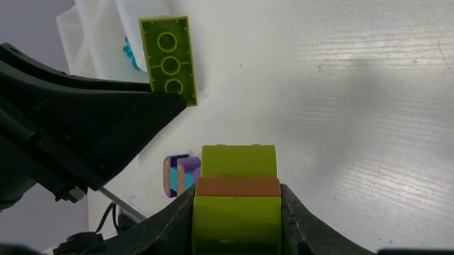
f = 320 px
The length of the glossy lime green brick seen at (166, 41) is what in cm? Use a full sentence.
Tip to tip, the glossy lime green brick seen at (166, 41) measures about 5.0 cm.
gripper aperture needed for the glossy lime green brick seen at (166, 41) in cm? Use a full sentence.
Side to side, the width of the glossy lime green brick seen at (166, 41) is about 3.1 cm.
